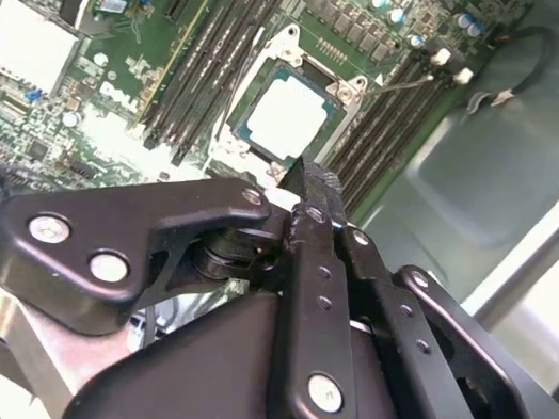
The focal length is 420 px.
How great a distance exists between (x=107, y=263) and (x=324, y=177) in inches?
4.22

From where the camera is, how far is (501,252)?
180mm

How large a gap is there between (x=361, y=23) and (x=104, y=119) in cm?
18.3

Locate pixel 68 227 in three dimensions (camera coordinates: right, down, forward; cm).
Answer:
(-3.7, 0.3, 7.5)

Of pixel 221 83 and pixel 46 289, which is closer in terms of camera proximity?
pixel 46 289

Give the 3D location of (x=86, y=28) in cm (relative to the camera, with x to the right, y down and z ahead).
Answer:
(-10.0, -9.4, 21.8)

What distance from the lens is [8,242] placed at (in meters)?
0.07

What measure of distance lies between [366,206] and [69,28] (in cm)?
23.5

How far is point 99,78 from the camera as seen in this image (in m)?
0.28

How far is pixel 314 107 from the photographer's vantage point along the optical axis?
0.28 metres

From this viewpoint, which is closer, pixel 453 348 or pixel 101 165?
pixel 453 348

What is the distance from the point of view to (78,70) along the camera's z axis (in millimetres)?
276

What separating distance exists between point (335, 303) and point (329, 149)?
0.735ft

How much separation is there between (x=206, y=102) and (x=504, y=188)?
0.19m

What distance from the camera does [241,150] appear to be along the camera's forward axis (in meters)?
0.30

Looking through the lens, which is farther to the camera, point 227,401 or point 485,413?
point 485,413

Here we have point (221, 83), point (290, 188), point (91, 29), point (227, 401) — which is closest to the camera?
point (227, 401)

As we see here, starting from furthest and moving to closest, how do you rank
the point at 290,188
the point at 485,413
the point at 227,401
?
the point at 290,188
the point at 485,413
the point at 227,401

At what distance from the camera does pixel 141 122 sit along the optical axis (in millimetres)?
289

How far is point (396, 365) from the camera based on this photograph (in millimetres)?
83

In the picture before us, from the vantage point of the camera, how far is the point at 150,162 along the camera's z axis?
0.30 meters

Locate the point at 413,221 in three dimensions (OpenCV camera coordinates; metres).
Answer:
(0.085, 0.007, 0.266)

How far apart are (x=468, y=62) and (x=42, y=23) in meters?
0.28
